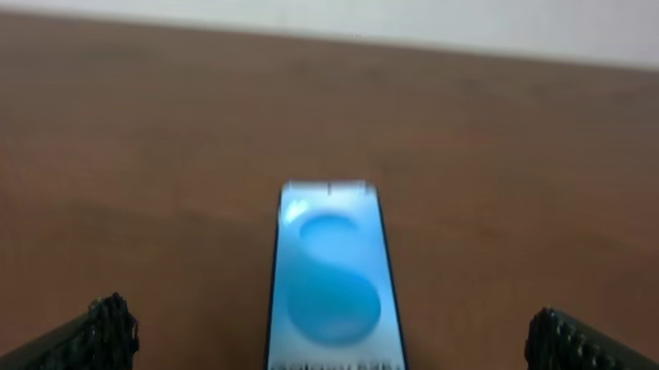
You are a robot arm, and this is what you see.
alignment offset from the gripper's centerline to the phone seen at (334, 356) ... right by 3 millimetres, down by 107 millimetres
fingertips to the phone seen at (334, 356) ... 138 millimetres
